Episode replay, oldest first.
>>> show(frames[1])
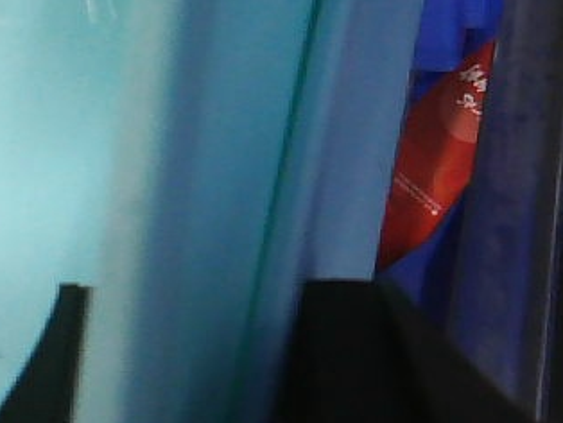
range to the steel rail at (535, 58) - 44.8 centimeters
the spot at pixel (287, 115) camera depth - 10.1 centimeters
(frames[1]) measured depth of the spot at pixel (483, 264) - 39.2 centimeters
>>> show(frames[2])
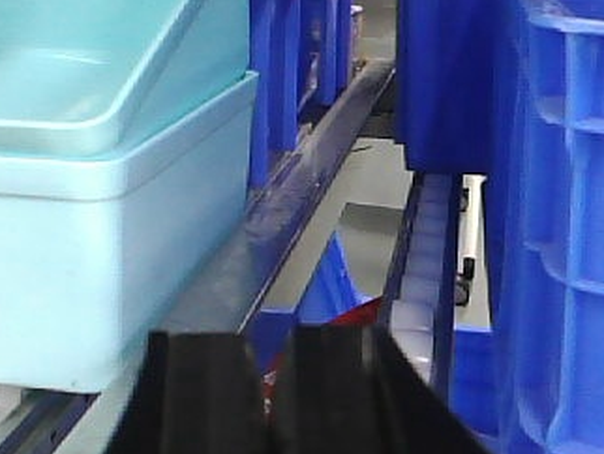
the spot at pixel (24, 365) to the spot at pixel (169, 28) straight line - 15.5 centimeters
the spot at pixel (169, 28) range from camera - 39.5 centimeters
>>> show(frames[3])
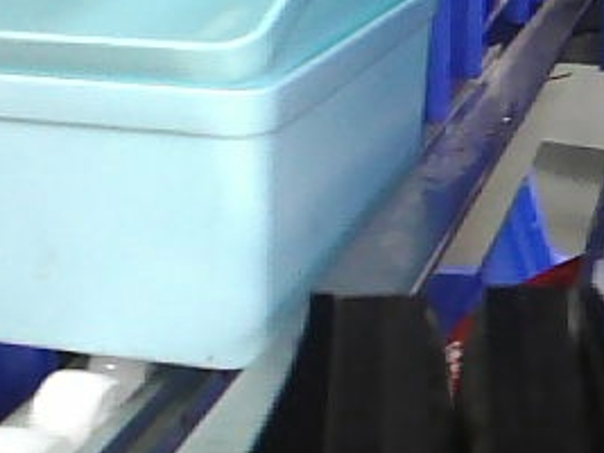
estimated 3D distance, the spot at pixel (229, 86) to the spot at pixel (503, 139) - 26.5 centimeters
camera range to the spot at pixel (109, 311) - 41.0 centimeters
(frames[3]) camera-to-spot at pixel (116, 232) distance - 39.5 centimeters
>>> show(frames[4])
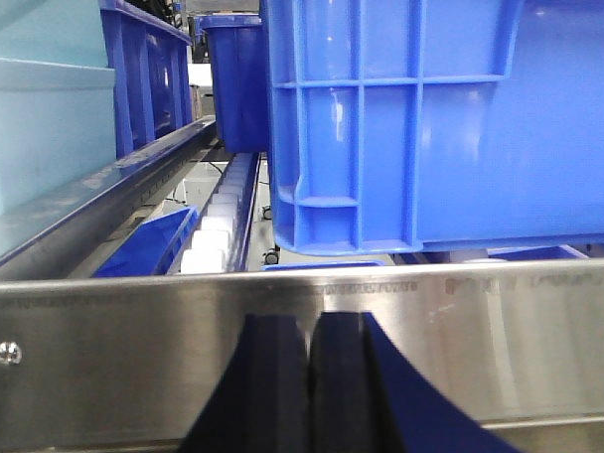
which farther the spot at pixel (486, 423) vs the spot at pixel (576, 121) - The spot at pixel (576, 121)
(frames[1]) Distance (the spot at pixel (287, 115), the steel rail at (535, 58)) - 37.4 centimeters
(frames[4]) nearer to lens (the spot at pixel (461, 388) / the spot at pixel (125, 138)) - The spot at pixel (461, 388)
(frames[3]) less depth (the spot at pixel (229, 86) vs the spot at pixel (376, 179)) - The spot at pixel (229, 86)
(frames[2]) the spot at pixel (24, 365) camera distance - 39.3 centimeters
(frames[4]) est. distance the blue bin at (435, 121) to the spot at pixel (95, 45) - 33.9 centimeters
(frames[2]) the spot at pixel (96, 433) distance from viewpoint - 35.3 centimeters
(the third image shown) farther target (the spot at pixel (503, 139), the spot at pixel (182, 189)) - The spot at pixel (503, 139)
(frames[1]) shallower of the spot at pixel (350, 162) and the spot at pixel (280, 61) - The spot at pixel (280, 61)
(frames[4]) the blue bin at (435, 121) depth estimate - 23.8 centimeters
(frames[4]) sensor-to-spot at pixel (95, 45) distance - 44.0 centimeters
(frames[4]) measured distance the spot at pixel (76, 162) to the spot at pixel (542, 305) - 34.2 centimeters
